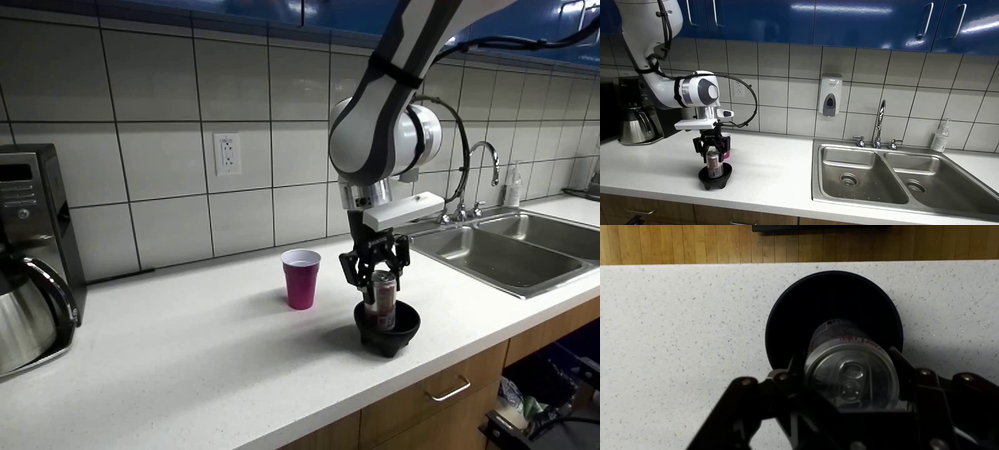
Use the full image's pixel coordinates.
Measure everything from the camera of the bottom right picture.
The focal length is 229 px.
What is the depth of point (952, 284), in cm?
24.6
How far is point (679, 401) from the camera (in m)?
0.298
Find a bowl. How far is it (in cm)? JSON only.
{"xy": [833, 296], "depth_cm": 22.5}
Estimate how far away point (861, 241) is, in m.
1.054
